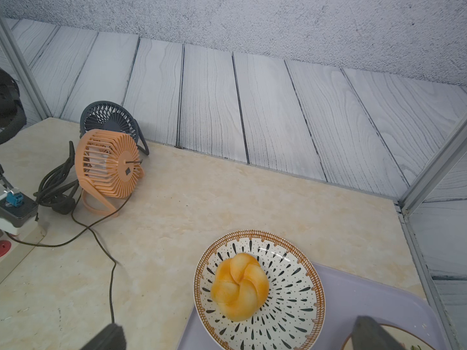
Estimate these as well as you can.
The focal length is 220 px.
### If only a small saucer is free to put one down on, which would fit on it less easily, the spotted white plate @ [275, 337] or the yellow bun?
The spotted white plate

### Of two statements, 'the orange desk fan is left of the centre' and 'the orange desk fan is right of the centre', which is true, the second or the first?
The first

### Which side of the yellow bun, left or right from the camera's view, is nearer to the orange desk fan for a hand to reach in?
Left

